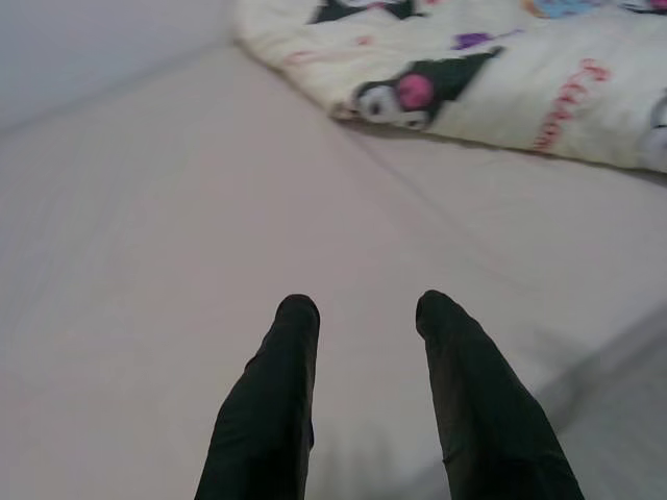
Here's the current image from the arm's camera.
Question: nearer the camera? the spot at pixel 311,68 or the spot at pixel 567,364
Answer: the spot at pixel 567,364

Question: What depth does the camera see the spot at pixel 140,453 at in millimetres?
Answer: 398 mm

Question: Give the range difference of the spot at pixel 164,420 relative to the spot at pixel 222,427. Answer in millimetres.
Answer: 349 mm

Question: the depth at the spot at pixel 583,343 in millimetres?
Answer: 401 mm

